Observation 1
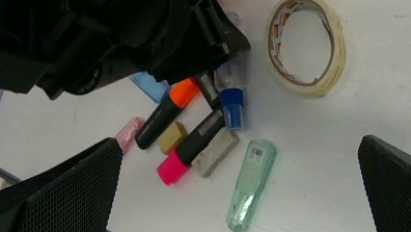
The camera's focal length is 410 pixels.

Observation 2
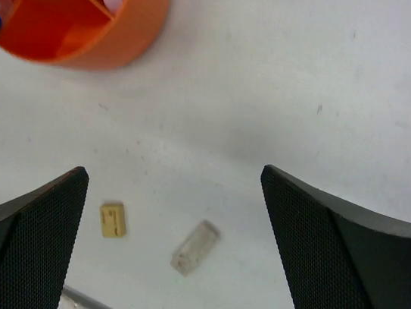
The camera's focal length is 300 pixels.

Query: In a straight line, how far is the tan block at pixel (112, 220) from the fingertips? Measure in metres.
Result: 0.180
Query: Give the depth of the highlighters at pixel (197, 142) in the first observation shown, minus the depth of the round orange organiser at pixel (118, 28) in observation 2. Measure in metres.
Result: 0.208
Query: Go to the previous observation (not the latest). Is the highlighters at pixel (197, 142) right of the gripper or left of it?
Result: left
